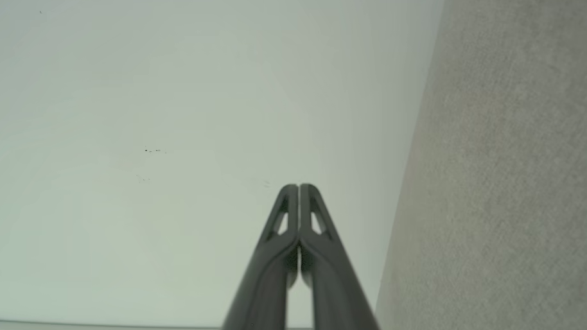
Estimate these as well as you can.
Q: Along the camera's viewing axis, how much farther is the surface at (91, 216) than the surface at (502, 59)?
(a) 23.0 cm
(b) 55.5 cm
(c) 35.8 cm
(d) 86.3 cm
A: b
Q: Now find how far the surface at (227, 164) is from the surface at (432, 265).
(a) 48.6 cm
(b) 23.6 cm
A: a
Q: Check which of the surface at (498, 40) and the surface at (432, 265) is farther from the camera.
(a) the surface at (432, 265)
(b) the surface at (498, 40)
A: a
